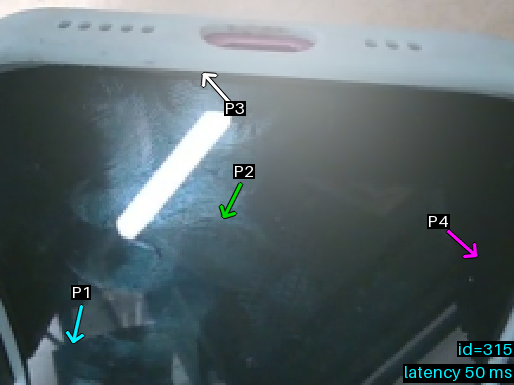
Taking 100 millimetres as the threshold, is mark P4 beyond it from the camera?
Nope.
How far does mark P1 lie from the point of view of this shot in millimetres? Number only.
95
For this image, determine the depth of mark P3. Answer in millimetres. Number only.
68
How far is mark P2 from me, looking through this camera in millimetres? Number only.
80
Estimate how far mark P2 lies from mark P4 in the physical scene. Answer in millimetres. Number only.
32
